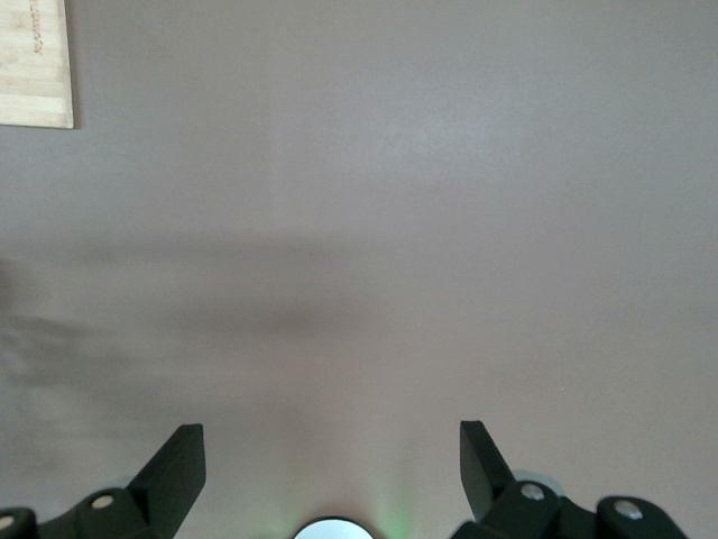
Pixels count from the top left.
1. Give me the range from the camera to the surface at x=3, y=225. (Unit: centimeters) Roughly is fine. Reply in plain English.
Roughly 60 centimeters from the viewpoint.
2. How far does the surface at x=378, y=271 lie from the point of view of this shot? (Unit: centimeters) Roughly is fine. Reply in plain English.
61 centimeters from the camera.
3. Depth of the surface at x=95, y=186 from the viewer? (Unit: centimeters) Roughly is fine. Reply in plain English.
58 centimeters.
4. I'd like the distance from the camera to the surface at x=350, y=276. (Unit: centimeters) Roughly is fine. Reply in plain English.
The surface at x=350, y=276 sits about 61 centimeters away.
5. Work out how far the surface at x=283, y=392 is from the camera's viewpoint. (Unit: centimeters) Roughly is fine. Reply in plain English.
Roughly 65 centimeters.
